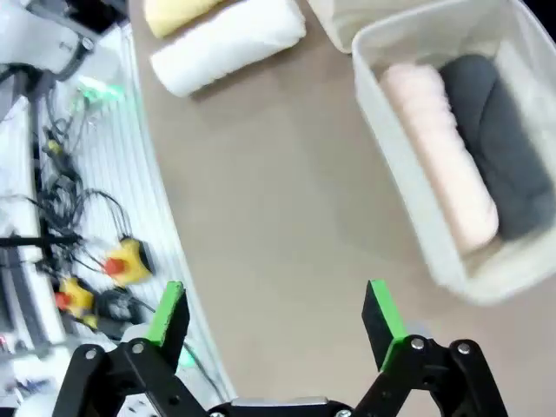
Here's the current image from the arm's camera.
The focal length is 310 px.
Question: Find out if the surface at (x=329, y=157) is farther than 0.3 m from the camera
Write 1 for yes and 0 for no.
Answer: 1

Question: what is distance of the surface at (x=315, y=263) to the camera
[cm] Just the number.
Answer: 39

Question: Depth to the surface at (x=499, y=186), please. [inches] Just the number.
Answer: 11

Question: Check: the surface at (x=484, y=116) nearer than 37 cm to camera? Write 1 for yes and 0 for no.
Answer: 1

